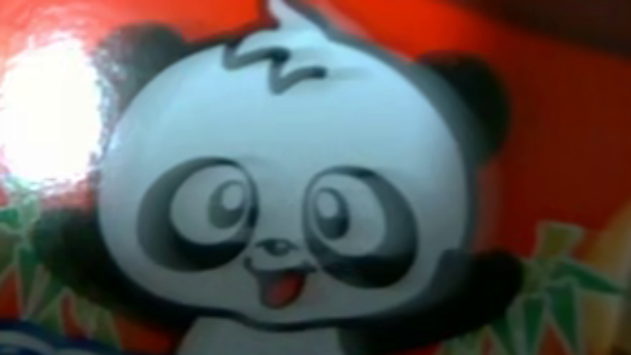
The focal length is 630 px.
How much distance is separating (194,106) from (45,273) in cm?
2.2

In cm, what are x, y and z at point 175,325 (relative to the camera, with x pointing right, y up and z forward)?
(-1.4, -1.4, 6.0)

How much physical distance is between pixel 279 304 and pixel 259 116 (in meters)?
0.02

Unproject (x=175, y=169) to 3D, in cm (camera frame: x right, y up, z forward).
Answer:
(-1.3, 0.1, 5.7)

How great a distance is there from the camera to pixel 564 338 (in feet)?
0.21

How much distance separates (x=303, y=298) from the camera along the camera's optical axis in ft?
0.20

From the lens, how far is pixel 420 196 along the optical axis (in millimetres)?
59

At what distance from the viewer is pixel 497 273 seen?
62 mm

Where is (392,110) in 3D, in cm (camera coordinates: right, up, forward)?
(0.7, 0.6, 5.7)

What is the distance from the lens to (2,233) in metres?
0.06

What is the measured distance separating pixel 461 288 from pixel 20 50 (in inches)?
1.85

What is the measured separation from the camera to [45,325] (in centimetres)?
6.0

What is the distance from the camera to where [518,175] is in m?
0.06

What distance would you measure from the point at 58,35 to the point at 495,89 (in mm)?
40

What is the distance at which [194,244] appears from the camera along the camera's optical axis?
59 millimetres

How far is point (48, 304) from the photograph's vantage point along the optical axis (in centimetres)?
6.0
